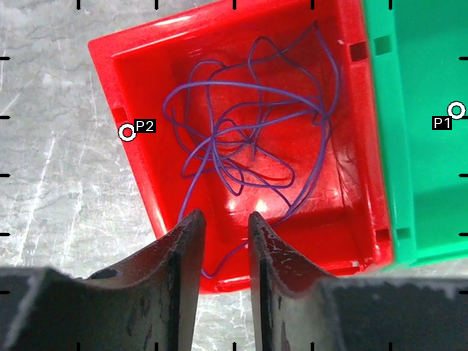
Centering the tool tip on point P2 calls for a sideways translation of 5cm left.
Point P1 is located 17cm from the end effector's fingertips.
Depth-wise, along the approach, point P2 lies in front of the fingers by 3cm.
